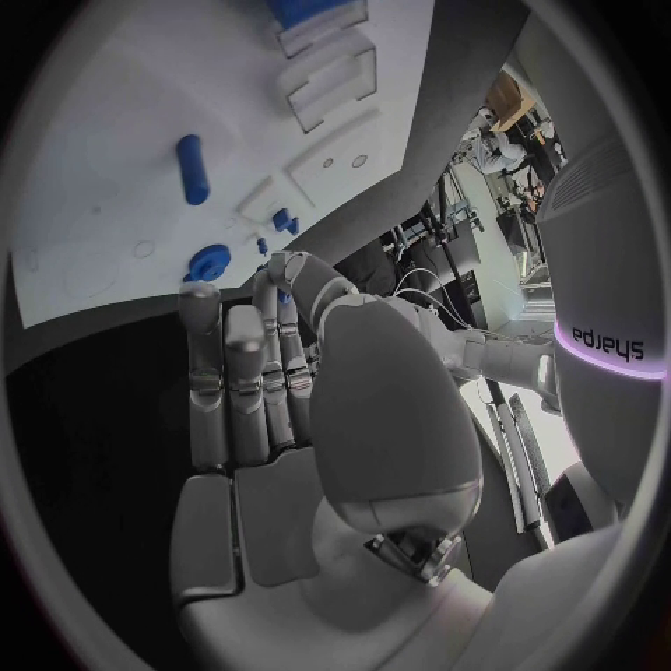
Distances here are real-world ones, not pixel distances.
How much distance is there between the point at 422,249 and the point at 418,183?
132.5 cm

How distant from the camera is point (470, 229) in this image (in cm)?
126.6

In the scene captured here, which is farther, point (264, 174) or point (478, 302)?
point (478, 302)

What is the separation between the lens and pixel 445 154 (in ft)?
0.919

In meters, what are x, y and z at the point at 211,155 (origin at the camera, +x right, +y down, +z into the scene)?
(-0.091, -0.109, 0.101)

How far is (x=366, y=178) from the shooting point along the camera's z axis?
25.6 centimetres

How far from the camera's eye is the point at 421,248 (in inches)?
59.19

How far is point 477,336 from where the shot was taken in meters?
0.425

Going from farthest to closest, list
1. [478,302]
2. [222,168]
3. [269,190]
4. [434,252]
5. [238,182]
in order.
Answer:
[478,302], [434,252], [269,190], [238,182], [222,168]

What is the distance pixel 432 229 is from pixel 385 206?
0.492m

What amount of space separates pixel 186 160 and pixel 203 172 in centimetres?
1.9

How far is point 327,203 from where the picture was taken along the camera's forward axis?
10.80 inches

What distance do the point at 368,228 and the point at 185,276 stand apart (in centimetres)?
49.7

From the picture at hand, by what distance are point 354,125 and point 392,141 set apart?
8.8 centimetres

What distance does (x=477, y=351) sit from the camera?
1.356 ft

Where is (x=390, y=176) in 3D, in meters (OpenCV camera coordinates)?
(0.113, -0.238, 0.297)

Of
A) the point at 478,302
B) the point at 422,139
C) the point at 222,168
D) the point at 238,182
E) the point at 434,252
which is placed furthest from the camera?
the point at 478,302

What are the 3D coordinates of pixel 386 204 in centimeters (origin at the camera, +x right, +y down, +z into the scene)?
(14.2, -26.6, 42.6)

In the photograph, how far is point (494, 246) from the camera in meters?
2.192

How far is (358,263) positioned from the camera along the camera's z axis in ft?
4.531

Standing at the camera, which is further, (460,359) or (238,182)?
(460,359)

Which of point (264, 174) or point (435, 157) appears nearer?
point (264, 174)

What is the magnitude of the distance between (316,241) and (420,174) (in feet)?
0.884
